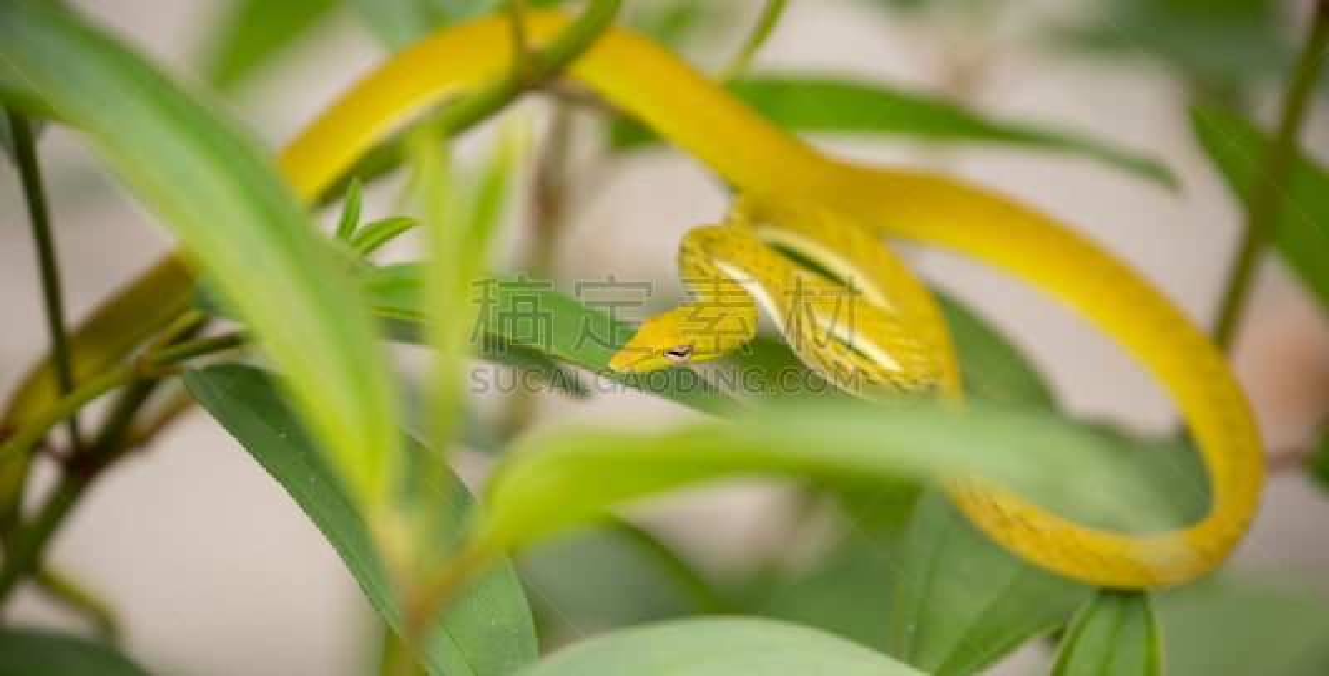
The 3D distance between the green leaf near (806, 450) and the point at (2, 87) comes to 24.2 cm.
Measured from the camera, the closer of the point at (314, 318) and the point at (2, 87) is the point at (314, 318).
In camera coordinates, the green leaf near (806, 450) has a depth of 36.9 cm.
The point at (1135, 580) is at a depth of 54.7 cm.
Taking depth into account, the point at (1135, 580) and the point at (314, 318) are 25.8 cm apart.
